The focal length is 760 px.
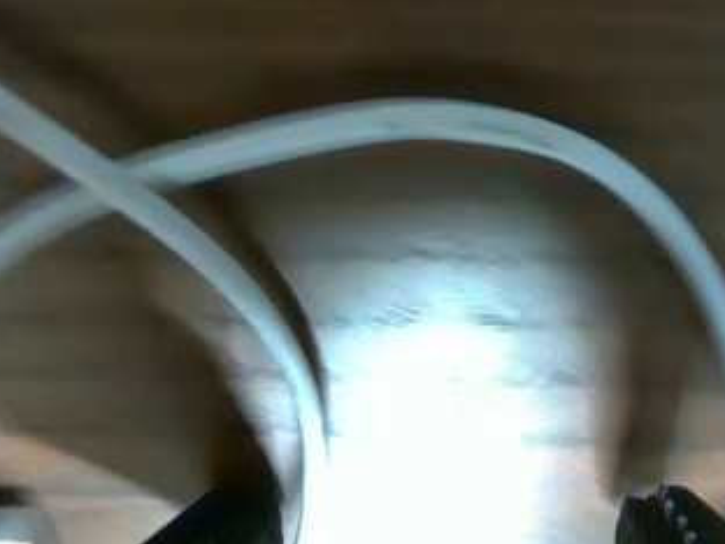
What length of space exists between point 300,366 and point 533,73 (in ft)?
0.128

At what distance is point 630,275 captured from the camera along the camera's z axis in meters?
0.076

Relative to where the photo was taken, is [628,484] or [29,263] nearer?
[29,263]

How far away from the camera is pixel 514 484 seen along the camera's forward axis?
94mm

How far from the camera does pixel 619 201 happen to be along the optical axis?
0.232ft

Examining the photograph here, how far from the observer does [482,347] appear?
8.1cm

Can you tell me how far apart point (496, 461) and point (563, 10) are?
0.054m

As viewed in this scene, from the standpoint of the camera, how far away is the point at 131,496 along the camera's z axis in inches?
3.66

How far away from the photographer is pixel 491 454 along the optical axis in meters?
0.090

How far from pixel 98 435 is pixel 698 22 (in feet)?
0.243

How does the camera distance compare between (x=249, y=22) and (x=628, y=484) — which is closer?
(x=249, y=22)

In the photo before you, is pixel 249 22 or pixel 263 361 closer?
pixel 249 22

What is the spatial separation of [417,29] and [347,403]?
4.2cm

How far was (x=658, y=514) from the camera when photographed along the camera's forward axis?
0.088 meters

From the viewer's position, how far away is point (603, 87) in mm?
64

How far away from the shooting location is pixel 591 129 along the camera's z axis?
0.066m

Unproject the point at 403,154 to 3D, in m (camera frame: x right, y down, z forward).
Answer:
(0.004, -0.011, 0.068)

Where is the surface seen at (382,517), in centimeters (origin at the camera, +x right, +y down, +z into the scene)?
(0.3, 3.1, 9.7)

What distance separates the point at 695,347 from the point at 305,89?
5.1 centimetres

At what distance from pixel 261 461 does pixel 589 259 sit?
1.76 inches

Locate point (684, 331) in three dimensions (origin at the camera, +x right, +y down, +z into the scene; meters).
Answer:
(0.036, 0.007, 0.080)
